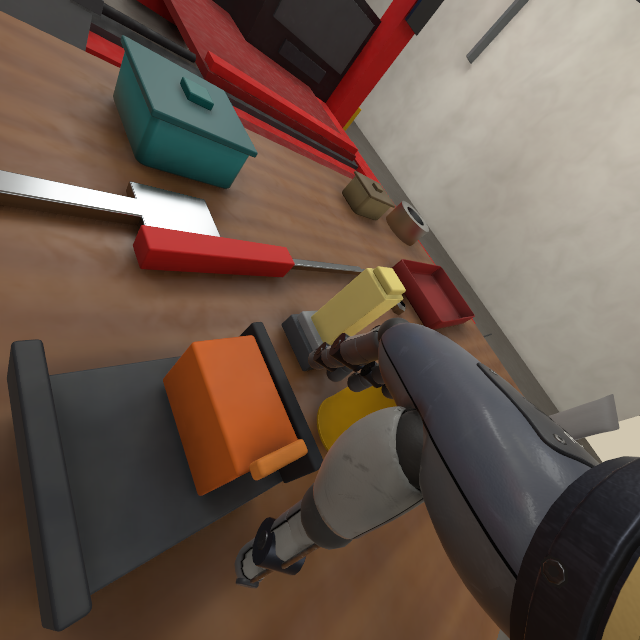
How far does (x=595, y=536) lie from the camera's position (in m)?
0.05

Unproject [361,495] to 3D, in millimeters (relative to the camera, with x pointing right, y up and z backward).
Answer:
(12, -52, -94)

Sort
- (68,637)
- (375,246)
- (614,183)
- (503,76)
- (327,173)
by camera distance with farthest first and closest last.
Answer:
(503,76)
(614,183)
(327,173)
(375,246)
(68,637)

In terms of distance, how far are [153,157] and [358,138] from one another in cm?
607.7

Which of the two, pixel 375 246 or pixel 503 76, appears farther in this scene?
pixel 503 76

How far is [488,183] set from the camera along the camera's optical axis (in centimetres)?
473.0

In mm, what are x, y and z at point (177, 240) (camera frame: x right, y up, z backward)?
(-129, 72, -288)

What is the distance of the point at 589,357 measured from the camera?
4092 mm

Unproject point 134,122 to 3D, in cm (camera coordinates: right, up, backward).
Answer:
(-19.8, 21.1, -34.1)

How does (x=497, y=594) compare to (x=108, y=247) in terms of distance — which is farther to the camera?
(x=108, y=247)

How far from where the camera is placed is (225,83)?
2119 millimetres

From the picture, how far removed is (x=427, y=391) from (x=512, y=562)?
4.3 centimetres

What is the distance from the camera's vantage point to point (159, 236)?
0.909 feet

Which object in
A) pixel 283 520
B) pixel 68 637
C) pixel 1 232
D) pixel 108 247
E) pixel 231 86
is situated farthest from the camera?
pixel 231 86

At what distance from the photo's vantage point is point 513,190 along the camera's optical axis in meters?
4.53

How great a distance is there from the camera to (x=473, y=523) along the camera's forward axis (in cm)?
6.6

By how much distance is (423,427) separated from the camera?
0.09 meters

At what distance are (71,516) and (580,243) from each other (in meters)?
5.35

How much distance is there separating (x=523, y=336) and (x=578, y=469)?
17.431ft

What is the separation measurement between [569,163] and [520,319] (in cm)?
208.9

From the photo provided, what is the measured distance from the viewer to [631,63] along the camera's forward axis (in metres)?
3.70

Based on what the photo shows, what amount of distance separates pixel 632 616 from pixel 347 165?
11.756 ft

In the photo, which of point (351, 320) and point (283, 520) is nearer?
point (283, 520)
